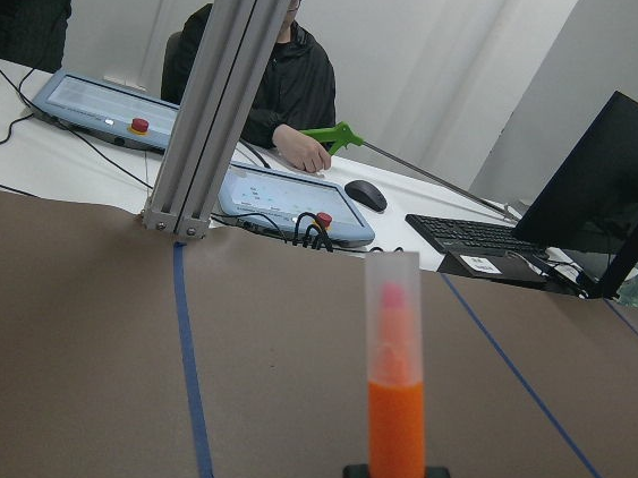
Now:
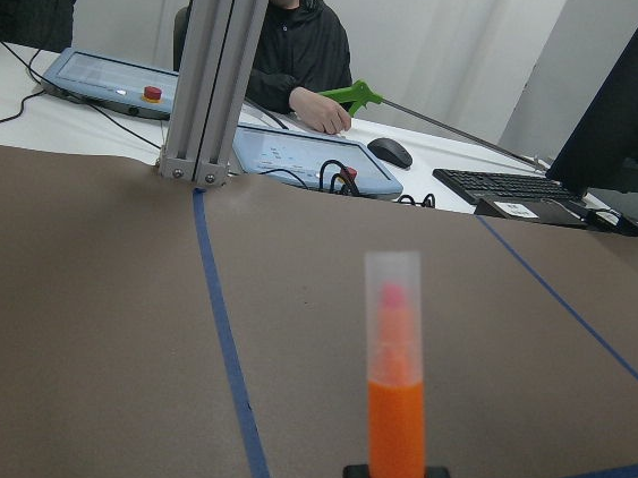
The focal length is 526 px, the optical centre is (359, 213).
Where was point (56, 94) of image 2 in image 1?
[43, 119]
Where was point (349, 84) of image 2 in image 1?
[332, 122]
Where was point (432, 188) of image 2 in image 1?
[403, 236]
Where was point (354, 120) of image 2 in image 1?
[334, 158]
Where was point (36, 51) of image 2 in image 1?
[27, 72]
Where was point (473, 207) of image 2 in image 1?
[440, 259]
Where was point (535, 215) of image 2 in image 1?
[498, 271]
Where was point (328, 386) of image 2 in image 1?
[286, 455]
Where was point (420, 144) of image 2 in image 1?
[397, 186]
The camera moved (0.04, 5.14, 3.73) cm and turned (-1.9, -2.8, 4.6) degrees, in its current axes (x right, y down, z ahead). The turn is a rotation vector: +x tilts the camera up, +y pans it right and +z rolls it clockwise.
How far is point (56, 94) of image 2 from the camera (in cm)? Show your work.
Same point in image 1: (43, 119)
Lens distortion: small
With the camera's turn undone = (43, 119) rotated by (1.9, 2.8, -4.6) degrees = (68, 128)
Shift in y = 128 - 94 = 34 px
Pixels from centre = 128 - 213 = -85 px
Depth = (focal length * move down - pixels from centre * move ahead) / shift = (526 * 5.14 - (-85) * 3.73) / 34 = (2703.64 - (-317.05)) / 34 = 3020.69 / 34 = 88.8 cm
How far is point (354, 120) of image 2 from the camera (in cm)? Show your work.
Same point in image 1: (334, 158)
Lens distortion: small
With the camera's turn undone = (334, 158) rotated by (1.9, 2.8, -4.6) degrees = (355, 142)
Shift in y = 142 - 120 = 22 px
Pixels from centre = 142 - 213 = -71 px
Depth = (focal length * move down - pixels from centre * move ahead) / shift = (526 * 5.14 - (-71) * 3.73) / 22 = (2703.64 - (-264.83)) / 22 = 2968.47 / 22 = 134.9 cm
